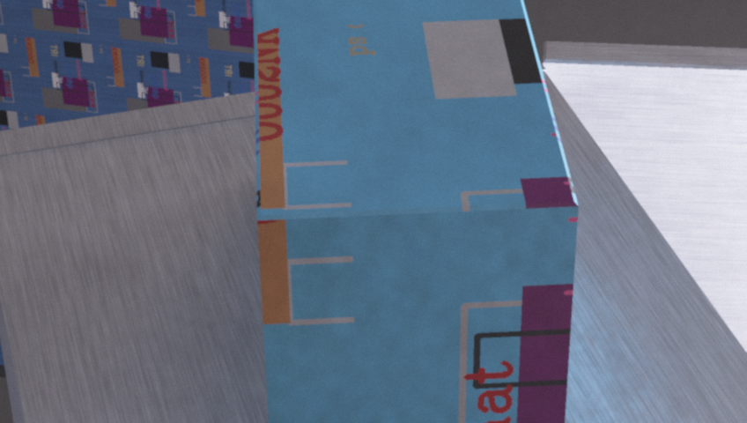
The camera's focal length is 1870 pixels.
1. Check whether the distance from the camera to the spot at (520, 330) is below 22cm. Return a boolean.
false
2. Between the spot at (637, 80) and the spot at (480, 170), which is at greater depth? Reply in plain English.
Of the two, the spot at (637, 80) and the spot at (480, 170), the farther is the spot at (637, 80).
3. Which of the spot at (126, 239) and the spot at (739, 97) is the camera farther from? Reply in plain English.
Comparing the spot at (126, 239) with the spot at (739, 97), the object at greater depth is the spot at (739, 97).
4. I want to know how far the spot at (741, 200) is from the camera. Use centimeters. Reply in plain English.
In camera coordinates, the spot at (741, 200) has a depth of 64.7cm.
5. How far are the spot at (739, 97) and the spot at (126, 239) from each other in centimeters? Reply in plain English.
The distance from the spot at (739, 97) to the spot at (126, 239) is 21.6cm.
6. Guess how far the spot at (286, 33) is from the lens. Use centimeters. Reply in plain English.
The z-distance from the camera to the spot at (286, 33) is 44.0cm.
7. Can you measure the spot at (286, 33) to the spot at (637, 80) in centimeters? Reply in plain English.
As the crow flies, the spot at (286, 33) to the spot at (637, 80) is 21.4cm.
